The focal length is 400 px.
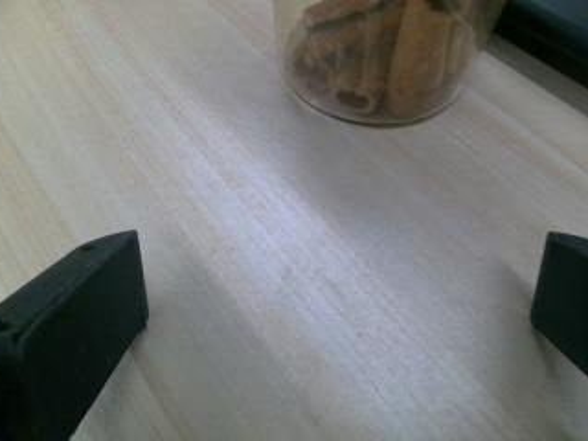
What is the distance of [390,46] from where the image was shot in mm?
101

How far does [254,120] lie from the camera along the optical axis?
0.12 m

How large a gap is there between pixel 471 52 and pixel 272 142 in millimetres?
62

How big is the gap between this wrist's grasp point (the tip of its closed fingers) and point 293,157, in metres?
0.03

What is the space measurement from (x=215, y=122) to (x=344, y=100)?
0.04 meters

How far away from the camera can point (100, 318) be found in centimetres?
6.9

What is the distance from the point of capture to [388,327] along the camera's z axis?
95 millimetres

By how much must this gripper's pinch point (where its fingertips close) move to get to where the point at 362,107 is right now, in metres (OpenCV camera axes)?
(0.009, -0.039, 0.004)

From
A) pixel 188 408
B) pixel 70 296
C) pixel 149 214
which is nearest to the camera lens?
pixel 70 296

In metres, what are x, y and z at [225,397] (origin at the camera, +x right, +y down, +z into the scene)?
(-0.015, 0.039, 0.089)

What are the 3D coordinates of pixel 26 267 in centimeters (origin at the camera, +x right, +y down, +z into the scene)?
(-6.9, 1.2, 10.4)

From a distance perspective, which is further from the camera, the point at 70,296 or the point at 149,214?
the point at 149,214

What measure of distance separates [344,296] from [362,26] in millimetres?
67

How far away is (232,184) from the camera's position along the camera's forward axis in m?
0.11

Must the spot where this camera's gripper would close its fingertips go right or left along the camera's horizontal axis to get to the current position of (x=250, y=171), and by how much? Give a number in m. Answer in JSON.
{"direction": "left", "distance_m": 0.024}

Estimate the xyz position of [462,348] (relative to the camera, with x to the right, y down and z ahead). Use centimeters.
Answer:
(3.9, 3.0, 9.2)

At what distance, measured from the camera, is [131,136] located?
122 mm

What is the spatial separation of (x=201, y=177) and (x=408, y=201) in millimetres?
59

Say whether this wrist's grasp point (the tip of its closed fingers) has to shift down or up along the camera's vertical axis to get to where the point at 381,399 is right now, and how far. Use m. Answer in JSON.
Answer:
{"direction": "down", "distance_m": 0.033}

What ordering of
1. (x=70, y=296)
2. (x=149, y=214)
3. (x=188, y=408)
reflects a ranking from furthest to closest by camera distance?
(x=149, y=214)
(x=188, y=408)
(x=70, y=296)

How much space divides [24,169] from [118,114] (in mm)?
31

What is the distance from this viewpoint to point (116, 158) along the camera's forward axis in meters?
0.12

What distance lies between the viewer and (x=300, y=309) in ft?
0.32

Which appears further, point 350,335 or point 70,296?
point 350,335

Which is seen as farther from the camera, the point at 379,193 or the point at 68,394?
the point at 379,193

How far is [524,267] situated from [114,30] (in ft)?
0.51

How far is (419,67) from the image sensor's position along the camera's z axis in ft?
0.35
